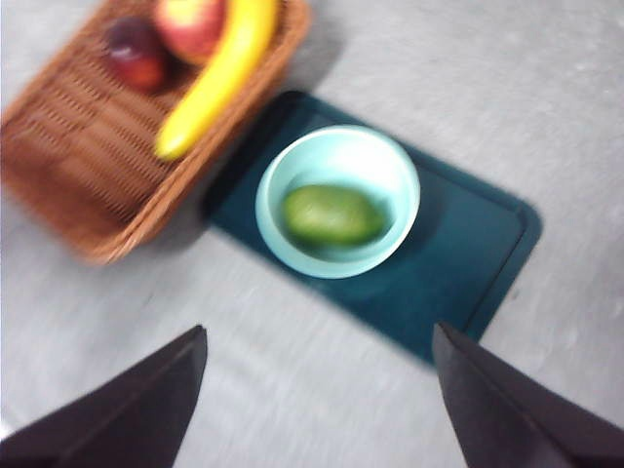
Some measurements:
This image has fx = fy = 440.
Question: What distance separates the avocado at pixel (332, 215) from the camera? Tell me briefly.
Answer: It's 333 mm away.

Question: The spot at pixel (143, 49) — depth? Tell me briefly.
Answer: Around 390 mm.

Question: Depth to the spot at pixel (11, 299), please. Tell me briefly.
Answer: It's about 415 mm away.

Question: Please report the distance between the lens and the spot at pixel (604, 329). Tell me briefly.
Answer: About 333 mm.

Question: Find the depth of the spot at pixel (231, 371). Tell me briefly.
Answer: 366 mm, roughly.

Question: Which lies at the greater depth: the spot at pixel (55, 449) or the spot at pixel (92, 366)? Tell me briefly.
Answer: The spot at pixel (92, 366) is deeper.

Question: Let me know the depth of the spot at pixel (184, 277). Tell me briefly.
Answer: Around 395 mm.

